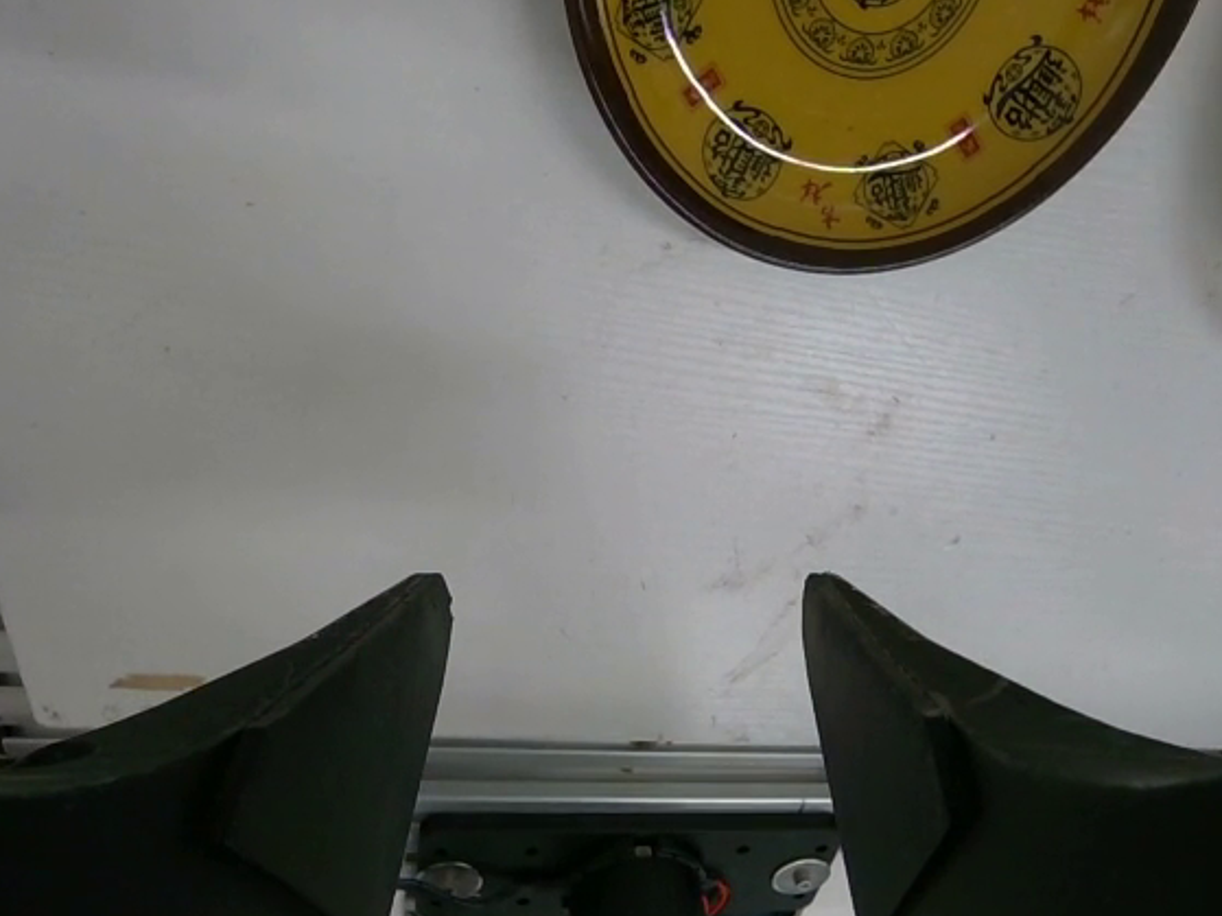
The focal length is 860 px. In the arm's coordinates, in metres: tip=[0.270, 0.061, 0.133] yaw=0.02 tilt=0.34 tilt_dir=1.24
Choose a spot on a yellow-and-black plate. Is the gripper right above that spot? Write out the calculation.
Yellow-and-black plate: pixel (838, 114)
Going straight down, the gripper lands at: (583, 331)
Error right in the picture ~ 0.067 m
Error up in the picture ~ 0.059 m
Picture right, in the arm's axes = (cos(yaw), sin(yaw)) = (cos(0.02), sin(0.02)) = (1.000, 0.020)
Picture up, in the arm's axes = (-sin(yaw), cos(yaw)) = (-0.020, 1.000)
Move = error right * picture right + error up * picture up = 0.067 * (1.000, 0.020) + 0.059 * (-0.020, 1.000) = (0.066, 0.060) m
Goal = tip + move = (0.270, 0.061) + (0.066, 0.060) = (0.336, 0.121) m
Length of the move = sqrt(0.066**2 + 0.060**2) = 0.089 m
Lined up (within 0.02 m)? 0.089 >= 0.02, so no
